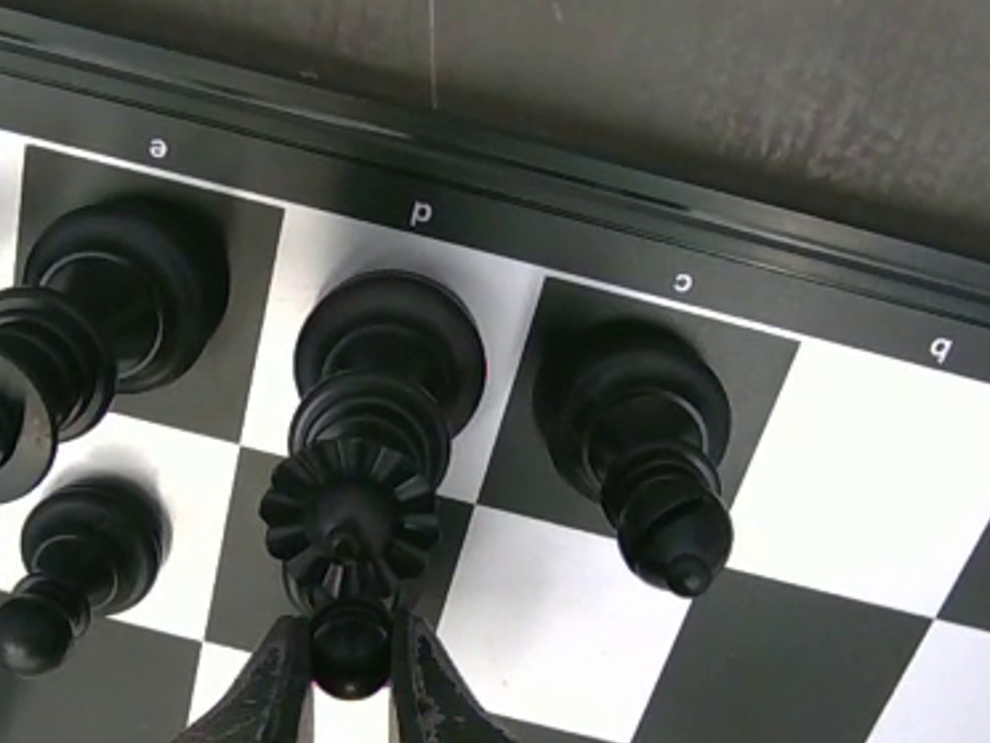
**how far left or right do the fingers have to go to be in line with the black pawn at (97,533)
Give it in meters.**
0.04 metres to the left

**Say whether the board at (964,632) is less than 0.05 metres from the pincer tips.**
No

